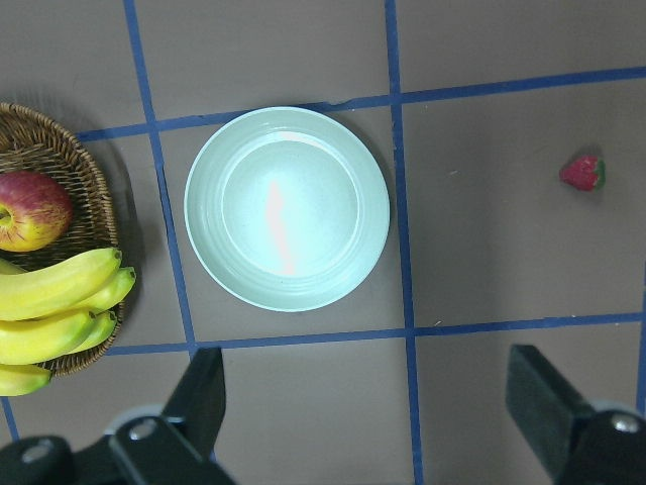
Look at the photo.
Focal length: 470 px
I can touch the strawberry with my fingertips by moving 208 millimeters right, 42 millimeters up and 281 millimeters forward.
